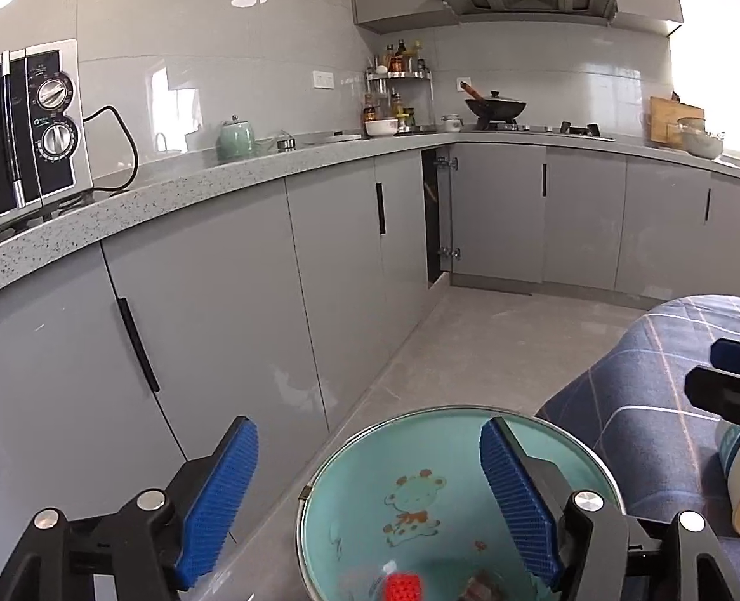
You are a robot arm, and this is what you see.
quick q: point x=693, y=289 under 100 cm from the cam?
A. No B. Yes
A. No
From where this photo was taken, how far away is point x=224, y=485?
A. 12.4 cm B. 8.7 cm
B. 8.7 cm
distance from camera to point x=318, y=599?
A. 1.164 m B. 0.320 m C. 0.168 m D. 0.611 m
C. 0.168 m
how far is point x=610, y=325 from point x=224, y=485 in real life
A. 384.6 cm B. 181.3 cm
B. 181.3 cm
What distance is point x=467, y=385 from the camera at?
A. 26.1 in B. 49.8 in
B. 49.8 in
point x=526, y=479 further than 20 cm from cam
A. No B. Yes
A. No
